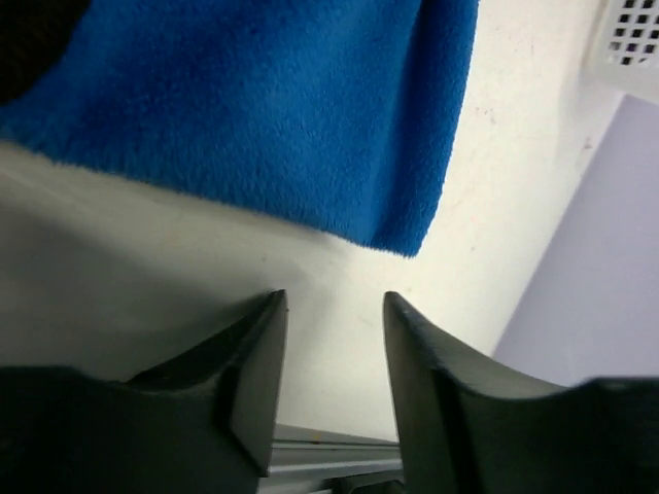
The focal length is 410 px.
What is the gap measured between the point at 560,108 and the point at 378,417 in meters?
0.315

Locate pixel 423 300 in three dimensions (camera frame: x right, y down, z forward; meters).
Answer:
(0.059, 0.032, 0.279)

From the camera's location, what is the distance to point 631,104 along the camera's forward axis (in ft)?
2.282

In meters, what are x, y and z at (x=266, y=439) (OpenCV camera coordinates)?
(-0.021, 0.054, 0.117)

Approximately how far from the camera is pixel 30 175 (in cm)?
8.1

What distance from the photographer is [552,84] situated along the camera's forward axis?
0.322 m

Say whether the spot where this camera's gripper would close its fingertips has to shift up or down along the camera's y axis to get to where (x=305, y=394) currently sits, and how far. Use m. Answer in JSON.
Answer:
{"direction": "down", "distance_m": 0.052}

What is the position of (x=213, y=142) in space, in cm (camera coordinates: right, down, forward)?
(-2.7, -2.4, 8.8)

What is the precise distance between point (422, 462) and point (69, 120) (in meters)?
0.097

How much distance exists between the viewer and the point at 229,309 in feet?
0.454

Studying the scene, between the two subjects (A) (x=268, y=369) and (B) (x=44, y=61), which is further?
(A) (x=268, y=369)

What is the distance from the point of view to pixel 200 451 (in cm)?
6.4

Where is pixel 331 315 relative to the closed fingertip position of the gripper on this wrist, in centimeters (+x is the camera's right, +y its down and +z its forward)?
(-0.2, 1.1, 4.3)

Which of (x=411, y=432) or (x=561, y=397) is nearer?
(x=561, y=397)

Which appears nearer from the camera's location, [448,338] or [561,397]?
[561,397]

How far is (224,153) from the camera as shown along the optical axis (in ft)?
0.298

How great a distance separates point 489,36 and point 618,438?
0.743 ft

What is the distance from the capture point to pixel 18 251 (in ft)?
0.277

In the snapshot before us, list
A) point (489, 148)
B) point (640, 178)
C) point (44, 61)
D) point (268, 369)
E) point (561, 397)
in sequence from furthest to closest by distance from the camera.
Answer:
point (640, 178)
point (489, 148)
point (268, 369)
point (44, 61)
point (561, 397)

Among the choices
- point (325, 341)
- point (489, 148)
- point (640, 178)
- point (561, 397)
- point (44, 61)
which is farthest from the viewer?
point (640, 178)

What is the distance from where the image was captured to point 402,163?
0.140m

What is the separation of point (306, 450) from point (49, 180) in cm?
19.3

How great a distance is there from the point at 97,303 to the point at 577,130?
510 millimetres

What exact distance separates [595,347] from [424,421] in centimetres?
60.8

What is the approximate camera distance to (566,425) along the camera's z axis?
0.040 metres

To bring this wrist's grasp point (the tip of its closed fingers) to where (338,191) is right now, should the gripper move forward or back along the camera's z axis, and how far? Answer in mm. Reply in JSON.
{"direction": "back", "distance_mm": 27}

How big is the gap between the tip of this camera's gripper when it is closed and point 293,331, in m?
0.034
